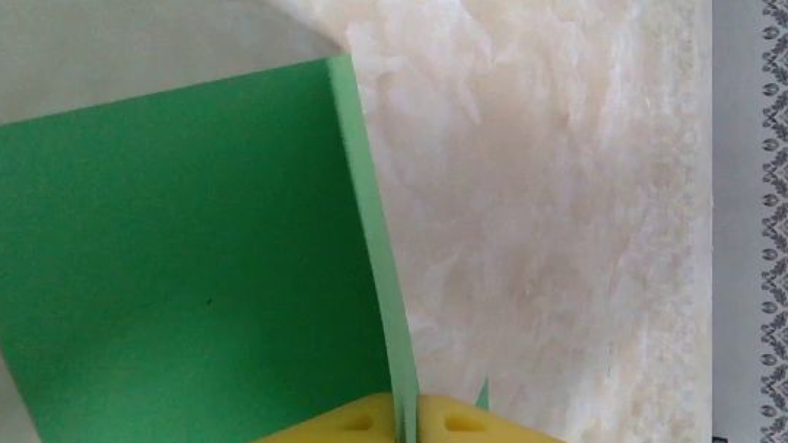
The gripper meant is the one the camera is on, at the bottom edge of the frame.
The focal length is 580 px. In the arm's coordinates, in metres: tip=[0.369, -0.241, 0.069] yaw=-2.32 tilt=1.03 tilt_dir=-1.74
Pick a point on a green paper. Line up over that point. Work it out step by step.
Green paper: pixel (175, 255)
Going straight down, the gripper lands at: (219, 376)
Gap right in the picture ≈ -0.012 m
Gap up in the picture ≈ 0.026 m
Picture right, in the arm's axes = (cos(yaw), sin(yaw)) = (cos(-2.32), sin(-2.32)) = (-0.681, -0.732)
Picture up, in the arm's axes = (-sin(yaw), cos(yaw)) = (0.732, -0.681)
Move = gap right × picture right + gap up × picture up = -0.012 × (-0.681, -0.732) + 0.026 × (0.732, -0.681) = (0.027, -0.009) m
New position = tip + move = (0.369, -0.241) + (0.027, -0.009) = (0.396, -0.250) m
Length of the move = √(0.027² + (-0.009)²) = 0.028 m
Lined up already (within 0.02 m)? 0.028 ≥ 0.02, so no
